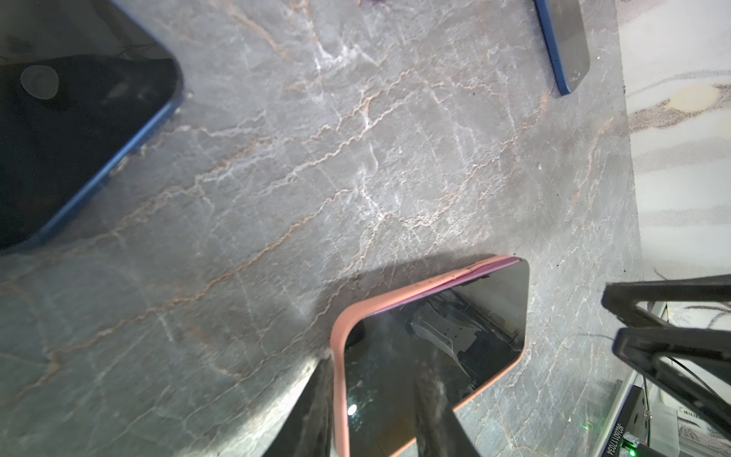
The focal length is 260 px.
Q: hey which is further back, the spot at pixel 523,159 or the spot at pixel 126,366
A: The spot at pixel 523,159
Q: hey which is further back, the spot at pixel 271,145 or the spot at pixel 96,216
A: The spot at pixel 271,145
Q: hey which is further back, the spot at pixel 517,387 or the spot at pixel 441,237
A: The spot at pixel 517,387
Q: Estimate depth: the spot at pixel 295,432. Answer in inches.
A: 2.4 in
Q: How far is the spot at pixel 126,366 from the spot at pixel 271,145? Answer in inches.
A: 3.3 in
